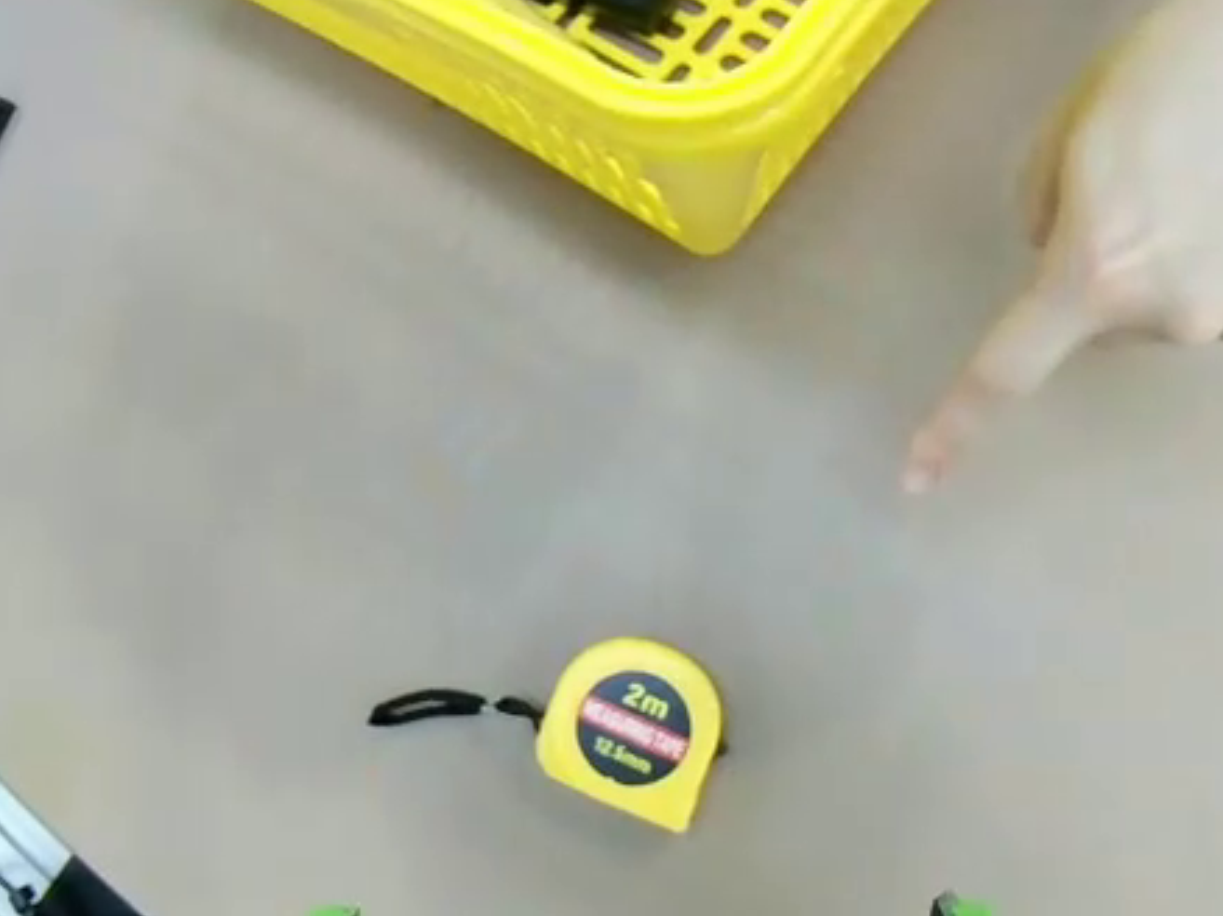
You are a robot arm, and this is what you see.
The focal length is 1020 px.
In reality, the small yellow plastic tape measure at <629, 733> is 5.8cm wide.
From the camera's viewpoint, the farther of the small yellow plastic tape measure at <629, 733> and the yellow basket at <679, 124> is the small yellow plastic tape measure.
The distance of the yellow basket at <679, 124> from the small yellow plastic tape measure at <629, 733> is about 21.5cm.
